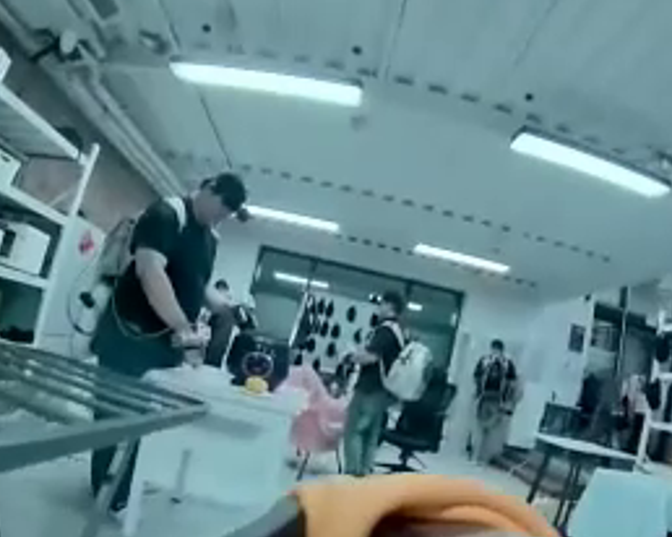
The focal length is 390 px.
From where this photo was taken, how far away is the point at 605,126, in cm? 239 cm
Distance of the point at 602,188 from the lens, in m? 3.05 m
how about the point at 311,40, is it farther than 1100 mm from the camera Yes
